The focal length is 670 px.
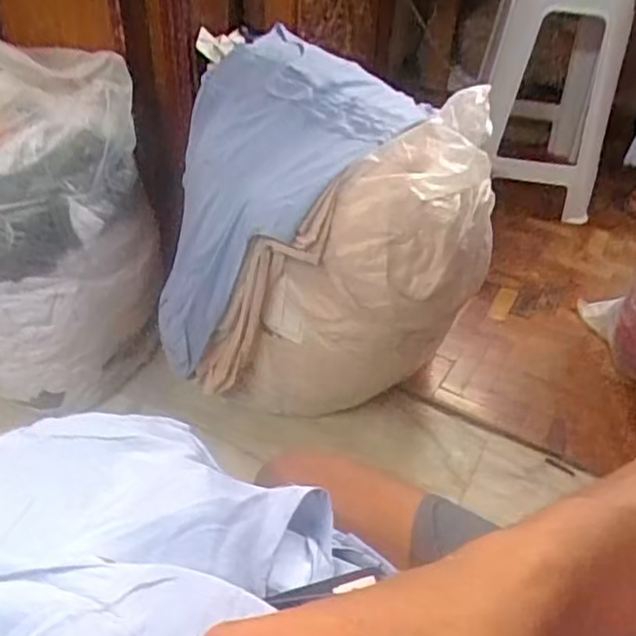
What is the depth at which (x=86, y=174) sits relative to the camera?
3.391 feet

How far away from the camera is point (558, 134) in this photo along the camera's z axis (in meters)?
2.25

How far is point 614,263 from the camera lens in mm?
1740

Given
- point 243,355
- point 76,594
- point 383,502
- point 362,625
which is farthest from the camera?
point 243,355

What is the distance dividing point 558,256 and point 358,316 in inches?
35.72

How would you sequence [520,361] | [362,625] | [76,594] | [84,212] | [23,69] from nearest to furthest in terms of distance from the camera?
1. [362,625]
2. [76,594]
3. [23,69]
4. [84,212]
5. [520,361]

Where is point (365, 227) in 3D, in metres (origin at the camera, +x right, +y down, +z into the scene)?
(0.072, -0.135, 0.995)

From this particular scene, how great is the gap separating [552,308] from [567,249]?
27.3 centimetres

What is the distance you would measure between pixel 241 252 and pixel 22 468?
2.315 ft

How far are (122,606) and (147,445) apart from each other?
0.533 ft

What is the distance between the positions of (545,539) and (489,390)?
120.0 cm

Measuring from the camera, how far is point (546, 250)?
1.77 metres

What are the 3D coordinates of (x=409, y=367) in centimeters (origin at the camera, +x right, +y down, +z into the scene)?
(16.4, 8.9, 119.2)

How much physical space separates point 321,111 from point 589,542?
0.95 m

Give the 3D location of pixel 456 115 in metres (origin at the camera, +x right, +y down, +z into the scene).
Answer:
(0.220, -0.321, 1.058)

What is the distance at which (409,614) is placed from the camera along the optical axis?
19.4 cm

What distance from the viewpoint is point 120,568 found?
309 millimetres

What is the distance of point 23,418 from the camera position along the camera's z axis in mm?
1232

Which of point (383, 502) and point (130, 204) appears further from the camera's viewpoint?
point (130, 204)

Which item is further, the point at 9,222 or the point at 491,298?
the point at 491,298

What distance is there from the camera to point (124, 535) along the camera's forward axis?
35.6 centimetres

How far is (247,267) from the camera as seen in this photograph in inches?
41.68

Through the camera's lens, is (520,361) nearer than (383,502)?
No
